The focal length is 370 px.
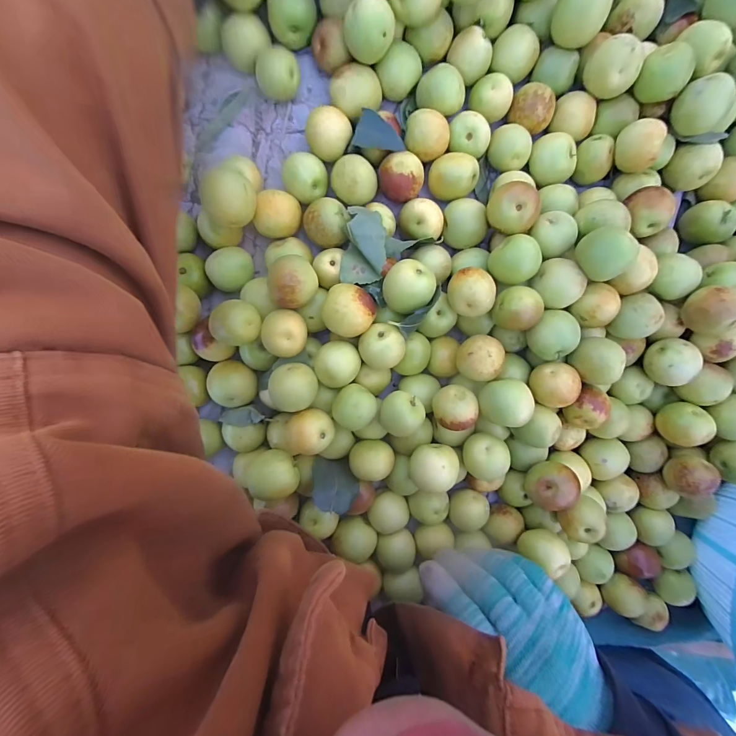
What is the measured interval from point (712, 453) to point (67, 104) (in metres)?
0.487

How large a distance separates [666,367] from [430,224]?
0.214 m

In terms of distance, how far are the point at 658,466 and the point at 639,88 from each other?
1.006ft

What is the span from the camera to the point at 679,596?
0.342 m

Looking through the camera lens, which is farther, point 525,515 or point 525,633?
point 525,515

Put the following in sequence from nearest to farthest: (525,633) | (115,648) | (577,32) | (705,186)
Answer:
(115,648)
(525,633)
(577,32)
(705,186)

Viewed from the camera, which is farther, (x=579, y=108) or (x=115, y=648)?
(x=579, y=108)

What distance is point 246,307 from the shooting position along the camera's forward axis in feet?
0.877

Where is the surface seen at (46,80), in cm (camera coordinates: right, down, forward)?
(-12.5, -11.1, 14.2)

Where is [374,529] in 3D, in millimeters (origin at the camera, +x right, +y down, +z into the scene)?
(6, 142, 322)

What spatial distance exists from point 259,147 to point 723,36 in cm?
35.4

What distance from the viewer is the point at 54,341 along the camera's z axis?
0.130m

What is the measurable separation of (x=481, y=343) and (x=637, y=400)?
0.508 feet

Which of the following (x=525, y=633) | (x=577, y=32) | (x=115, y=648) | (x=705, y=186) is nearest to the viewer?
(x=115, y=648)

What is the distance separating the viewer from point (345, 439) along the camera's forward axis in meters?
0.303

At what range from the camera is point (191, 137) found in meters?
0.307

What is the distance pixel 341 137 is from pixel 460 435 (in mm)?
250

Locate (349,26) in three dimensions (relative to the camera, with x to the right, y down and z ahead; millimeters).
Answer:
(-13, -241, 258)

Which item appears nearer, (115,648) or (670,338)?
(115,648)

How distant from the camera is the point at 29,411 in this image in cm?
11.9

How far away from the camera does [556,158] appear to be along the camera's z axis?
292 millimetres

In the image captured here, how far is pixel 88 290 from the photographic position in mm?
137

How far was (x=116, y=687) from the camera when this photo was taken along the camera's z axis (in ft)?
0.315
